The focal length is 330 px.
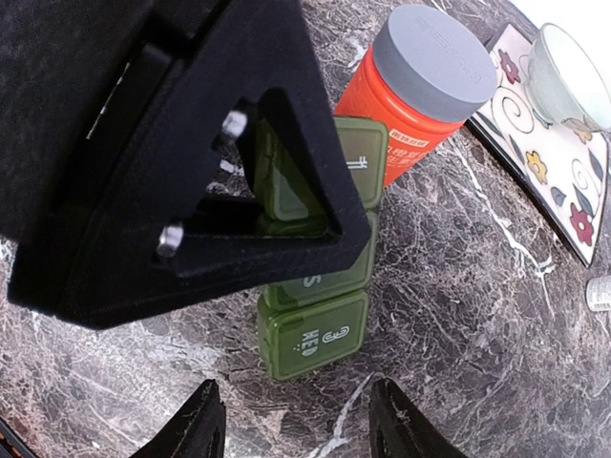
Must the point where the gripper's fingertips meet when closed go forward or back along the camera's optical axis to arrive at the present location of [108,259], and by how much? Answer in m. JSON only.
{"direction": "back", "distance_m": 0.051}

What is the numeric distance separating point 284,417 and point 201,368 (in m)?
0.053

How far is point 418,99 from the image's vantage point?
10.5 centimetres

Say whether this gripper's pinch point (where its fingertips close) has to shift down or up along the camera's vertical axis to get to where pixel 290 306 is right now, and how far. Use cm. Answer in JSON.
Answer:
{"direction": "up", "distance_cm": 2.8}

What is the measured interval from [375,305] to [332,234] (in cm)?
11.3

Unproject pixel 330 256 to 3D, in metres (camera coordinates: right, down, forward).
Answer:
(0.009, 0.007, 0.089)

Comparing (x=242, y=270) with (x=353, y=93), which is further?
(x=353, y=93)

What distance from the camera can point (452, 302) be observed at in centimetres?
19.9

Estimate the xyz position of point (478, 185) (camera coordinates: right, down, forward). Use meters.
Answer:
(0.141, -0.034, 0.225)

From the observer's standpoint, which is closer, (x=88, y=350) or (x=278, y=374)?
(x=278, y=374)

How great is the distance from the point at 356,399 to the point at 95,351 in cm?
15.1

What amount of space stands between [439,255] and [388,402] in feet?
0.478

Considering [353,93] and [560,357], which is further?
[560,357]

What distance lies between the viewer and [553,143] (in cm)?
25.2

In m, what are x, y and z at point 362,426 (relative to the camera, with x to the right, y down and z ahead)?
(0.039, 0.118, 0.170)

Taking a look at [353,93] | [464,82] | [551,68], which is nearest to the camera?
[464,82]

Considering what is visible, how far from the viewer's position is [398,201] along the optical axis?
20.6 cm

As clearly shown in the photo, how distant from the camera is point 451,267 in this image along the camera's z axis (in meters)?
0.204

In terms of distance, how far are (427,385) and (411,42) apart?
193 millimetres

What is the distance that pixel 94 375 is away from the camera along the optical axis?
14.5cm

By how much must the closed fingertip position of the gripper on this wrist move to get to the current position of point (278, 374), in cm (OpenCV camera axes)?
(-0.7, -0.1, 1.3)

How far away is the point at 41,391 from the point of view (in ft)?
0.439

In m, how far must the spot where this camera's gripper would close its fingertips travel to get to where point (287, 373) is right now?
0.014

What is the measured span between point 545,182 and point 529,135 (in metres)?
0.047

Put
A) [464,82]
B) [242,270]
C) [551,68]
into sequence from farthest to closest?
[551,68], [464,82], [242,270]

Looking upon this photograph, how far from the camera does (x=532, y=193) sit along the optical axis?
8.72 inches

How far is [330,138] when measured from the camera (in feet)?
0.218
